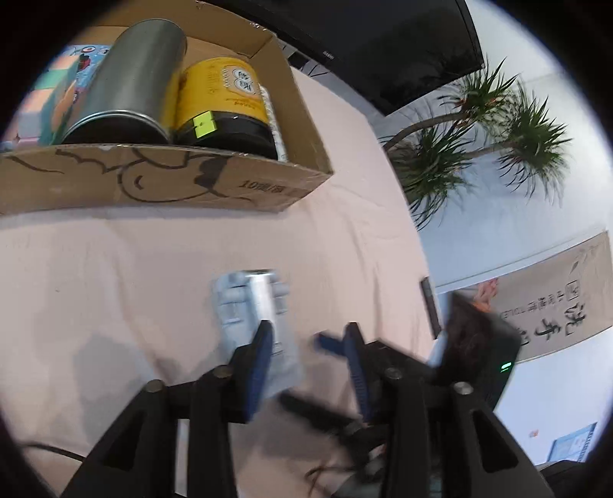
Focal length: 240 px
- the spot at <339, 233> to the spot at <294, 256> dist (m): 0.11
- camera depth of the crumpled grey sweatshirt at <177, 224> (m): not visible
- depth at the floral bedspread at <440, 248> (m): can't see any floral bedspread
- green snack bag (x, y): not visible
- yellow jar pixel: <226, 104>
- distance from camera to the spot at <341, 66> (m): 0.67
